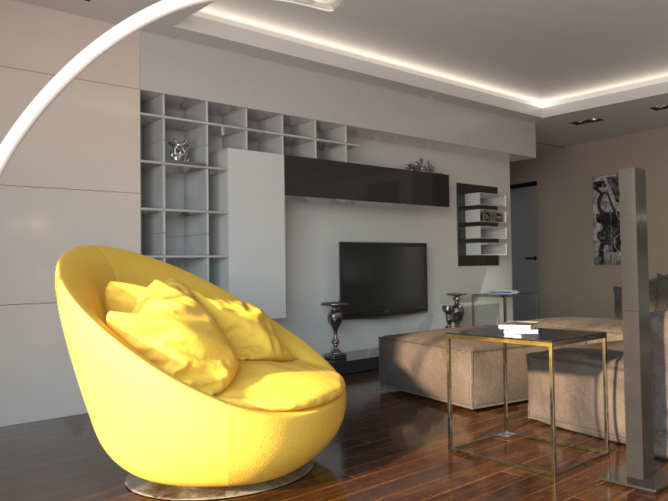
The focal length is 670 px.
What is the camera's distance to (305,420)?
102 inches

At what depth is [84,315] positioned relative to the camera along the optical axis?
2.42m

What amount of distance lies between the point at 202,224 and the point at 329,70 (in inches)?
65.6

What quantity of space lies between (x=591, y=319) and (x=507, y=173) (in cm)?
293

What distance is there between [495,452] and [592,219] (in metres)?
6.26

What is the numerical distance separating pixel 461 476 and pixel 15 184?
3089 millimetres

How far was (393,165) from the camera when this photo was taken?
6.61m

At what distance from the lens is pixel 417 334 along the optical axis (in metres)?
4.63

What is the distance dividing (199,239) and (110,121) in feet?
3.33

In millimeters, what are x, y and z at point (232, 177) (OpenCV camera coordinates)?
(-736, -542, 5082)

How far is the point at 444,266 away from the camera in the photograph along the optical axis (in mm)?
7015

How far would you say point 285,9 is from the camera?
4.74 metres

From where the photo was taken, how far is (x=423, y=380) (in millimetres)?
4300

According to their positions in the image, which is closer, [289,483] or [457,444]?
[289,483]

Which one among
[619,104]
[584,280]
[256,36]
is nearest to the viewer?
[256,36]

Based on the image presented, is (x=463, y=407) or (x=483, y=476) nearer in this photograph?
(x=483, y=476)

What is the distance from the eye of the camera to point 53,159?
171 inches

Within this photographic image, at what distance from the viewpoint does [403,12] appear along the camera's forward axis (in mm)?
4733

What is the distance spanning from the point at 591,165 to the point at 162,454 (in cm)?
761

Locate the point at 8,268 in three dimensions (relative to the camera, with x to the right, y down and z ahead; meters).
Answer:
(-1.88, 0.10, 4.17)

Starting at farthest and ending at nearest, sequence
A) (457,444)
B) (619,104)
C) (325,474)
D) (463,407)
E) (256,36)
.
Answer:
(619,104)
(256,36)
(463,407)
(457,444)
(325,474)

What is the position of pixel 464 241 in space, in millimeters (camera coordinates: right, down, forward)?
(1426, -100, 7215)

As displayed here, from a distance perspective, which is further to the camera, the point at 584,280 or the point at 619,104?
the point at 584,280
